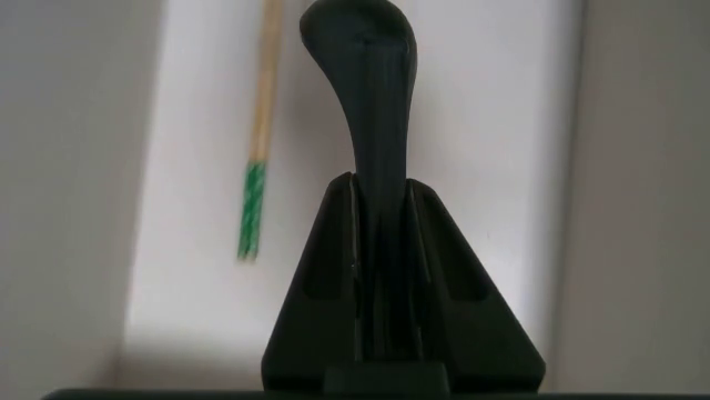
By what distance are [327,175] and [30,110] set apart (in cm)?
17.5

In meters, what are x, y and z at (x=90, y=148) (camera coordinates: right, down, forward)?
(-0.163, -0.031, 0.225)

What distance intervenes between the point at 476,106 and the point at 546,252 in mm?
124

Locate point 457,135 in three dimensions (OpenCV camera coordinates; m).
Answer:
(0.082, -0.049, 0.282)

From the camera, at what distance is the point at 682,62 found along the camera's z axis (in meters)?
0.181

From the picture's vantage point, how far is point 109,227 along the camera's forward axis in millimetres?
250

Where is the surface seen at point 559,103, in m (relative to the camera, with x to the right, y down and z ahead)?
(0.163, -0.074, 0.283)

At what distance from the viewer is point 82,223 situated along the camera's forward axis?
0.226 meters

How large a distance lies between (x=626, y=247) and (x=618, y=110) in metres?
0.085

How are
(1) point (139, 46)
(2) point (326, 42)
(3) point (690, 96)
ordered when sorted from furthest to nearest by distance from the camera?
(1) point (139, 46), (3) point (690, 96), (2) point (326, 42)

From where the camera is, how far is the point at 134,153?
267 millimetres

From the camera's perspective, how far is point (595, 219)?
23.5 centimetres

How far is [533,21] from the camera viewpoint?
290 mm

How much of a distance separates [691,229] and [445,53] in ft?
0.641

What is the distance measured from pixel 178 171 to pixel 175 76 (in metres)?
0.075

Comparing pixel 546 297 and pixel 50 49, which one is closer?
pixel 50 49

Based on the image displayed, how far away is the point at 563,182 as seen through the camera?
273mm

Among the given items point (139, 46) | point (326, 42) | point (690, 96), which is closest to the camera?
point (326, 42)

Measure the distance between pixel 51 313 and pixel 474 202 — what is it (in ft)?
0.932

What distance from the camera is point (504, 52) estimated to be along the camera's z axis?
287 mm

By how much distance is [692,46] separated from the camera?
6.95 inches

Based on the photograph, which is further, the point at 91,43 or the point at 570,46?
the point at 570,46

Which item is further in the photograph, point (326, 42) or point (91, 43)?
point (91, 43)
